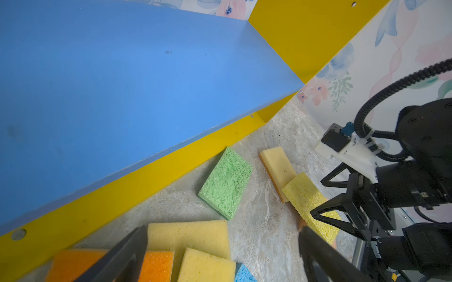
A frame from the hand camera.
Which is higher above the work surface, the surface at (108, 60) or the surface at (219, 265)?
surface at (108, 60)
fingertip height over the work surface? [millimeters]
169
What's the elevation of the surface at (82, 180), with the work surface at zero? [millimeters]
145
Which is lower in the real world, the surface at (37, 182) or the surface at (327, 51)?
surface at (37, 182)
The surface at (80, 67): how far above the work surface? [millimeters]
144
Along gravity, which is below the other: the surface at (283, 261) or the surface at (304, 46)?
surface at (283, 261)
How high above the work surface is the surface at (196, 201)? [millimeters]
0
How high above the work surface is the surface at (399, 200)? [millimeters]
173
